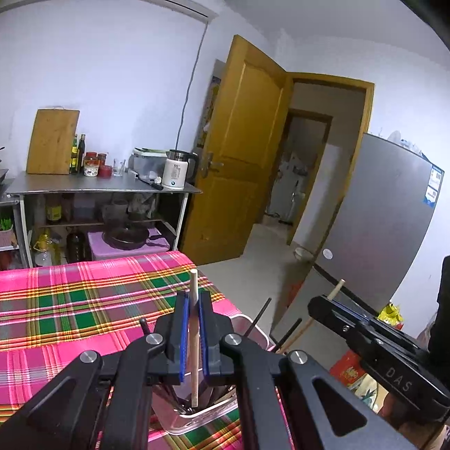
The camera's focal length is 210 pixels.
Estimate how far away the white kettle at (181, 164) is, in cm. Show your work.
Actual size ~ 23.9 cm
Edge pixels: (176, 189), (184, 151)
Size in pixels = sqrt((184 - 176)**2 + (189 - 151)**2) = 39 px
Depth = focal length * actual size / size in pixels = 210 * 23.9 / 39 = 128.7 cm
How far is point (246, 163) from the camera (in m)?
1.639
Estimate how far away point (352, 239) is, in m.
0.841
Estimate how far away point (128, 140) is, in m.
1.377
